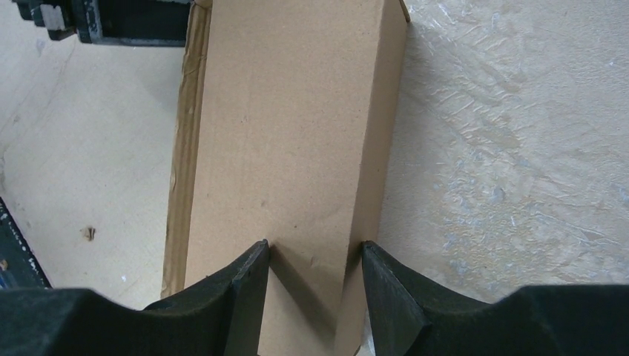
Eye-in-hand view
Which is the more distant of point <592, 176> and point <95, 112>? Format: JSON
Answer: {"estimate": "point <95, 112>"}
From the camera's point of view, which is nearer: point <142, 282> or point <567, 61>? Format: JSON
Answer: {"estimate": "point <567, 61>"}
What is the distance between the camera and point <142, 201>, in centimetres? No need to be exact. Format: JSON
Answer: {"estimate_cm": 26}
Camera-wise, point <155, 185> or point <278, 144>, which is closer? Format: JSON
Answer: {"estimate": "point <278, 144>"}
